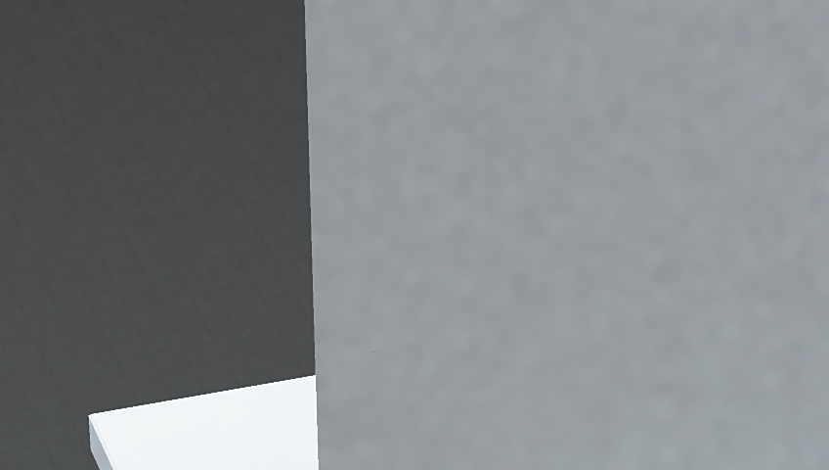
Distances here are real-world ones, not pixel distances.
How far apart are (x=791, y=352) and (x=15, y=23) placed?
3079 millimetres

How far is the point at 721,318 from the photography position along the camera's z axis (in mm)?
1859

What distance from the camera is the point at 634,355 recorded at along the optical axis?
1881 mm

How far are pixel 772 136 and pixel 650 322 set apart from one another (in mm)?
126

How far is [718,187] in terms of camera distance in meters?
1.823

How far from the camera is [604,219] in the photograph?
184.7cm

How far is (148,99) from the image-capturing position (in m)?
4.640

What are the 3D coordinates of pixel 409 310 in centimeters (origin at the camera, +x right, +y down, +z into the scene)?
(-0.3, 3.9, 189.9)

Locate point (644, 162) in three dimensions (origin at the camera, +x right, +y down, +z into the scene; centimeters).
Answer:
(11.4, -3.6, 182.6)

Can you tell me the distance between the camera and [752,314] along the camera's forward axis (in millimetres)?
1853

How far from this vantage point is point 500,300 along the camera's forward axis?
6.179ft

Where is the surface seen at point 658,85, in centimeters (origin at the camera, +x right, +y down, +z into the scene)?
(11.9, -7.3, 180.4)

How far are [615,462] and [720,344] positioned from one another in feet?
0.309

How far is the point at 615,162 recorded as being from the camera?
183.0 centimetres

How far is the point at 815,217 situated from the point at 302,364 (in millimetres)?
2279

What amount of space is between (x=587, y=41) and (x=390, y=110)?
110 mm

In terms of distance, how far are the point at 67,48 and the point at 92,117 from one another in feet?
0.665

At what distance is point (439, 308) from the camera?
1894 mm
